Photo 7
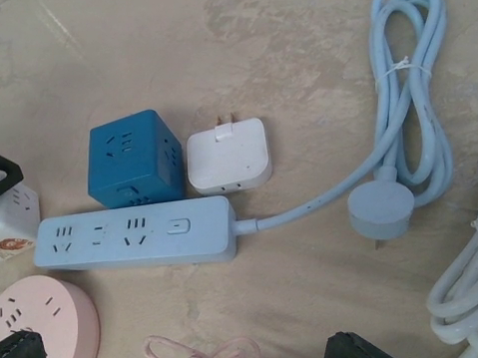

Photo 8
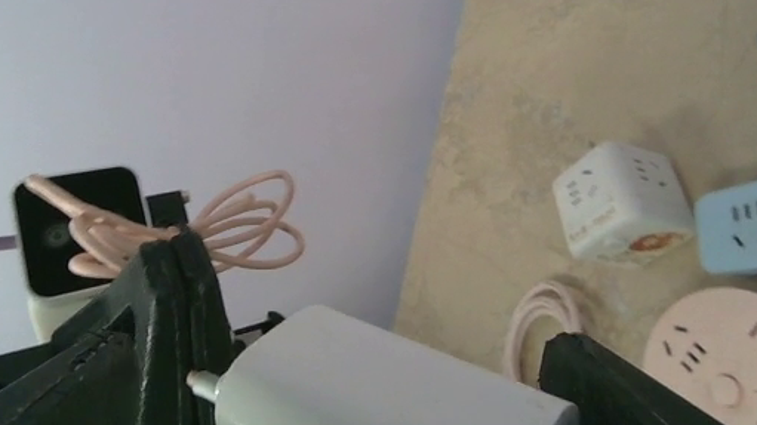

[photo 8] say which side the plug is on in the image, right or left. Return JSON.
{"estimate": "right"}
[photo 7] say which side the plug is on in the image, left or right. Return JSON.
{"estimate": "right"}
